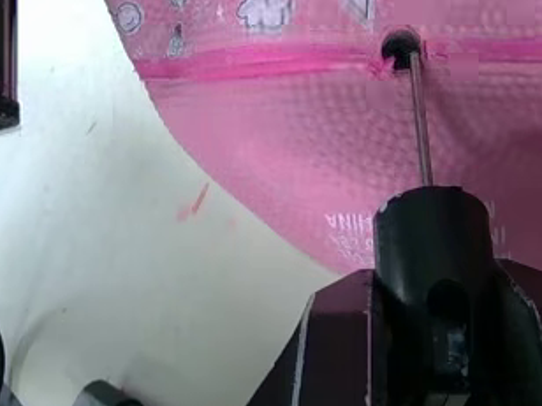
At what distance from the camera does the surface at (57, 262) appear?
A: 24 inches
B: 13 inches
B
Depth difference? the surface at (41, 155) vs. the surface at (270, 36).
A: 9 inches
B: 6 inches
A
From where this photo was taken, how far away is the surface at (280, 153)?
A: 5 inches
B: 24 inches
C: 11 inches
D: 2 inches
A
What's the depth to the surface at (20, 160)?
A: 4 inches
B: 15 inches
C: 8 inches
B
